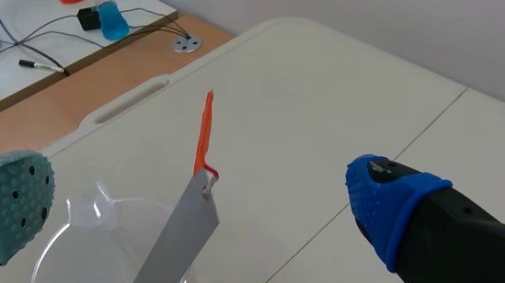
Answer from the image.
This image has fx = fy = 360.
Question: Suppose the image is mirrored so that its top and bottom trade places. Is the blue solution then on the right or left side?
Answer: Left

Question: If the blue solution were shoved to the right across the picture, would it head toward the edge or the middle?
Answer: The middle

